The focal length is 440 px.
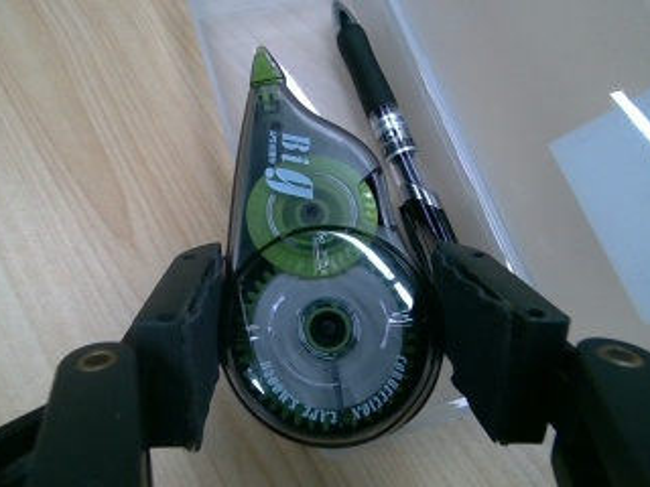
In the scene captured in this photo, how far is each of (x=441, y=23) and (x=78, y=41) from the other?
14.9cm

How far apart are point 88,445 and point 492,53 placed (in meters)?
0.20

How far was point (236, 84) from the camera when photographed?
0.17 metres

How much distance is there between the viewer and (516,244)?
16.2 centimetres

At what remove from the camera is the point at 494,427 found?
74 millimetres

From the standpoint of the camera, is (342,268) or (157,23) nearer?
(342,268)

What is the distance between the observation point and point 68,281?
5.38 inches

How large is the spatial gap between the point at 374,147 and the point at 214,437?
0.373 ft

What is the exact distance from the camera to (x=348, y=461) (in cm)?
13.1

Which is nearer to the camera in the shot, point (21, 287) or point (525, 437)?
point (525, 437)

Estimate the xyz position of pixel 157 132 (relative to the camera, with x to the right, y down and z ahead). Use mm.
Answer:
(-62, -41, 158)

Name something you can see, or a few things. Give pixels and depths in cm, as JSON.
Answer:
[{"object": "black pen", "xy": [388, 122], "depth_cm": 15.9}]

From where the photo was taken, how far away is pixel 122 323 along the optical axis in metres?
0.14

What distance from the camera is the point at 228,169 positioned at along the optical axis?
0.16 m

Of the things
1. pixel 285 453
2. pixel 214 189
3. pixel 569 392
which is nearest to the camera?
pixel 569 392

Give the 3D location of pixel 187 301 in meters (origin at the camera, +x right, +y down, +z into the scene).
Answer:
(-0.022, 0.009, 0.070)

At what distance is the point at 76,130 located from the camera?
0.505 feet

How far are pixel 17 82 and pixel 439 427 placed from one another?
0.19 metres
